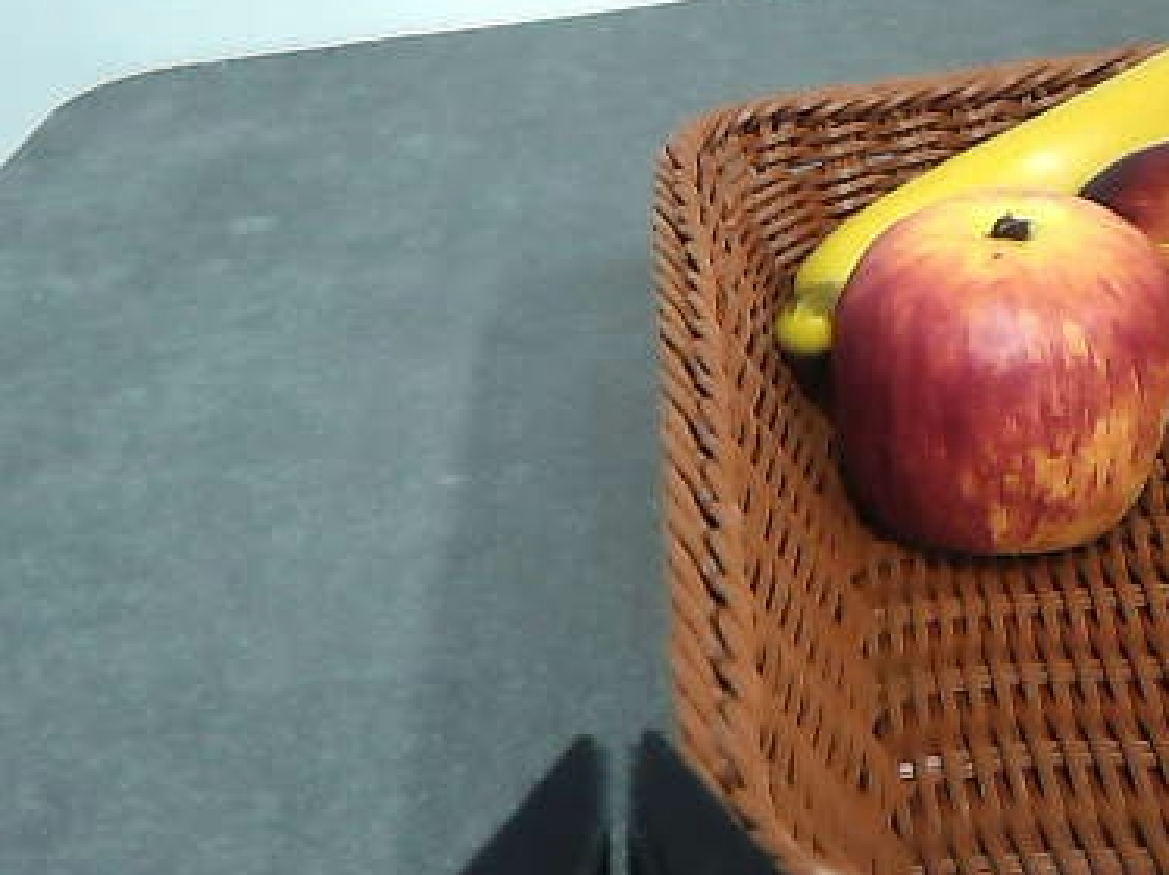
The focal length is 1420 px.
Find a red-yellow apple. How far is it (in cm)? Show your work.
Location: (1011, 342)
Endpoints: (1008, 192), (1008, 554)
Size in the image = 554 - 192 = 362 px
Actual size: about 7.4 cm
Depth = focal length * actual size / size in the image = 1420 * 7.4 / 362 = 29.0 cm
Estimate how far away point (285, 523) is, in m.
0.363
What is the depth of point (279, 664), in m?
0.318
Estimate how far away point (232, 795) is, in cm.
28.6
